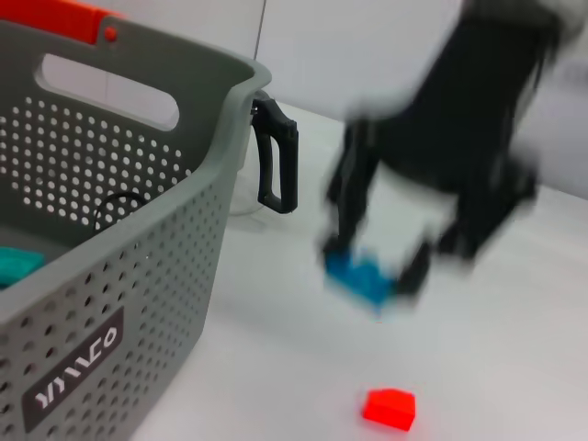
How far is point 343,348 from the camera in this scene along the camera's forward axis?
1.415ft

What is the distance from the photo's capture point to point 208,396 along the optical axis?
361mm

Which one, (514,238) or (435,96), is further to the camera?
(514,238)

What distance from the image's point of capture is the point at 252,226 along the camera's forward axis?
566mm

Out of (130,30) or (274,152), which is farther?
(274,152)

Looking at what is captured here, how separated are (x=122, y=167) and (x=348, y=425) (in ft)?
0.776

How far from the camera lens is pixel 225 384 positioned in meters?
0.374

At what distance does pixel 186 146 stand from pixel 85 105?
81mm

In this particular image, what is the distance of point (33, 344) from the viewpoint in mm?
190

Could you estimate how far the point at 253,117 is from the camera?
0.532m

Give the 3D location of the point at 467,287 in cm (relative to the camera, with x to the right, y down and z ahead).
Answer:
(17.6, 6.2, 55.3)

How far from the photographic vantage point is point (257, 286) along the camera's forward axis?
1.573 ft

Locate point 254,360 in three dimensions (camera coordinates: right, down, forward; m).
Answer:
(-0.024, 0.097, 0.399)

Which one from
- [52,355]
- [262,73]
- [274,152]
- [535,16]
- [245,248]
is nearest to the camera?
[52,355]

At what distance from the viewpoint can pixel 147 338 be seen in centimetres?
27.9

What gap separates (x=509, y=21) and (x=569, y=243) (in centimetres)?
51.5

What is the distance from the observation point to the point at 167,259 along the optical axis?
0.890ft

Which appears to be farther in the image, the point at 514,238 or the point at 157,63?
the point at 514,238

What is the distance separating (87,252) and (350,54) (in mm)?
782

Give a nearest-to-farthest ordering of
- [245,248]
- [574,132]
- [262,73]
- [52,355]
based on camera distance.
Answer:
[52,355]
[262,73]
[245,248]
[574,132]

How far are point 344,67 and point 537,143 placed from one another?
32.7 centimetres

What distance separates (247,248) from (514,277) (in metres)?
0.285

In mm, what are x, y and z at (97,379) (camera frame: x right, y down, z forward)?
(-81, 67, 241)
